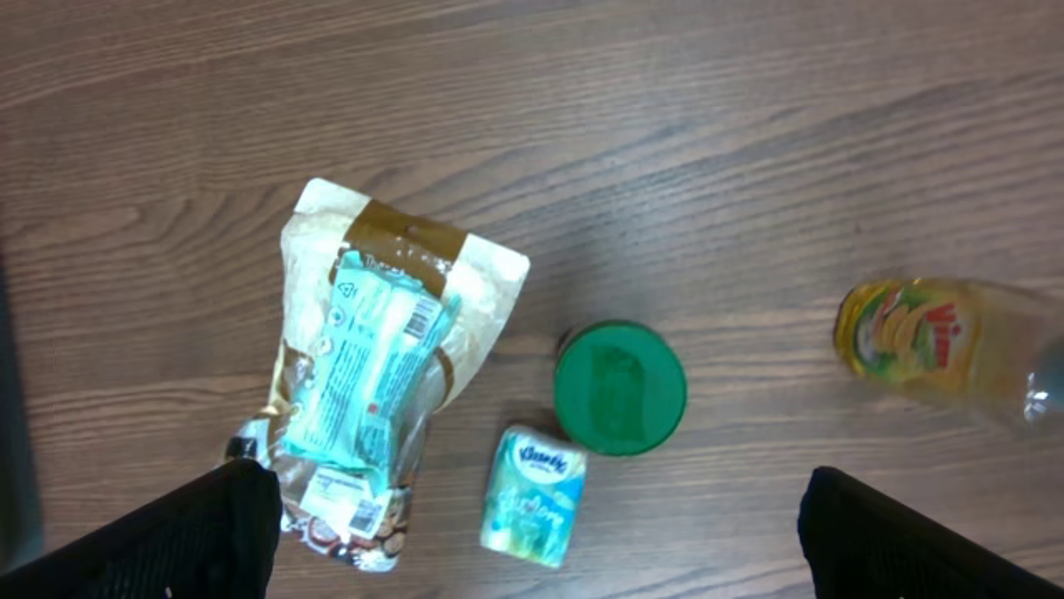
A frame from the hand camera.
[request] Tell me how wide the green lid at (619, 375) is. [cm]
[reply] I'd put it at 6.2 centimeters.
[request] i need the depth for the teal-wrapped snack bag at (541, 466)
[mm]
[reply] Depth: 326 millimeters.
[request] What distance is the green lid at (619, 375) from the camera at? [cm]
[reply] I'd say 26.2 centimeters.
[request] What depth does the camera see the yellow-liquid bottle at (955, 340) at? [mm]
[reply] 231 millimeters.
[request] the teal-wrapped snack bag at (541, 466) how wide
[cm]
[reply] It's about 5.5 centimeters across.
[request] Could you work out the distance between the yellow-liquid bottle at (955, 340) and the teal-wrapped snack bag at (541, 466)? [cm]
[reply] approx 21.8 centimeters
